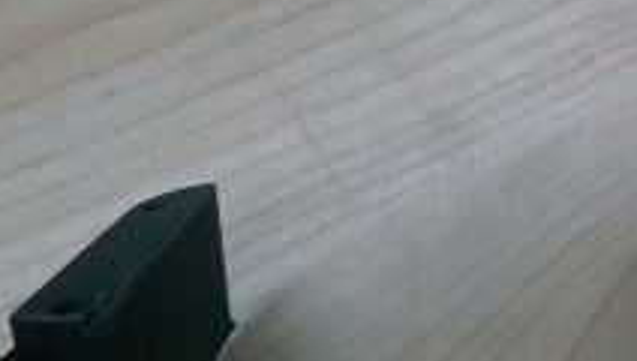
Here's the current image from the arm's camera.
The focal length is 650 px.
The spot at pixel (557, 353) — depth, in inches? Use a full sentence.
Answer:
The depth of the spot at pixel (557, 353) is 3.7 inches.
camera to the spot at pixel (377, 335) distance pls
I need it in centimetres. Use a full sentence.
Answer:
The distance from the camera to the spot at pixel (377, 335) is 10.1 centimetres.
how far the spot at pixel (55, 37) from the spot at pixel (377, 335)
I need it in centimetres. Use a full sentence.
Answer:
The vector from the spot at pixel (55, 37) to the spot at pixel (377, 335) has a length of 9.2 centimetres.
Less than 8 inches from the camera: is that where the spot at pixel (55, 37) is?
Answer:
yes
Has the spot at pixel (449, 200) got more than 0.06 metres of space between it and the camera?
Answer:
yes
